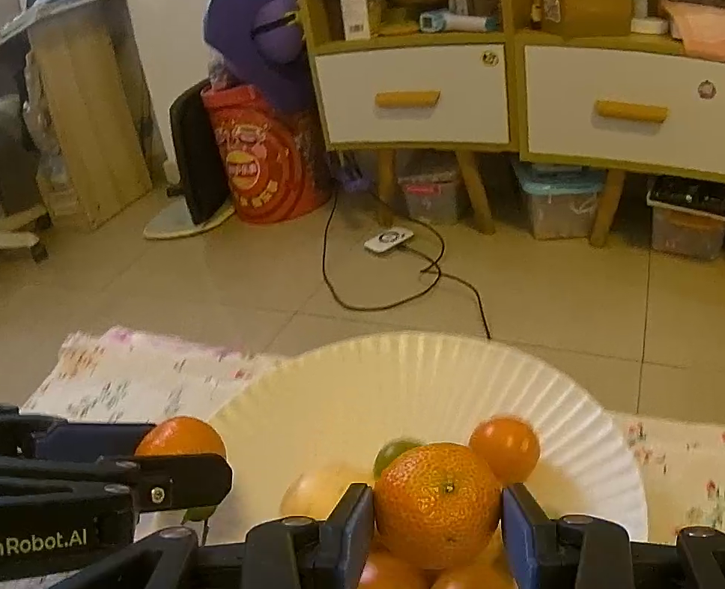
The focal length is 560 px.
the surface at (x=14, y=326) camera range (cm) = 126
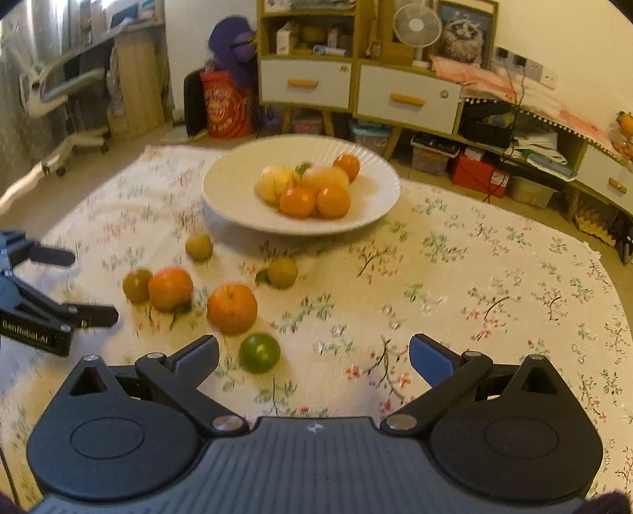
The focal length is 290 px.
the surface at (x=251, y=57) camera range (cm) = 97
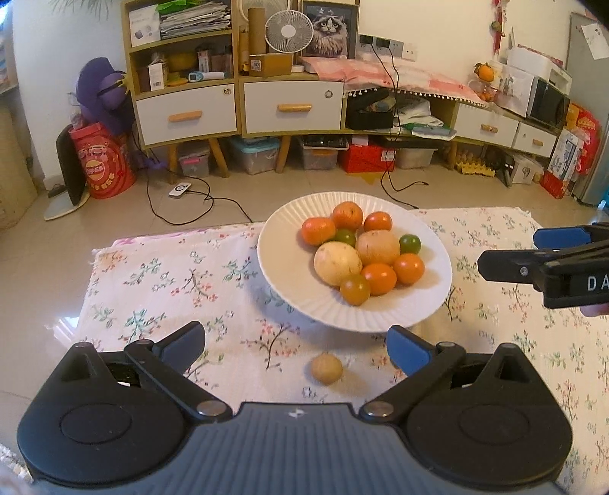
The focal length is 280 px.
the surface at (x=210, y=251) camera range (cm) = 34
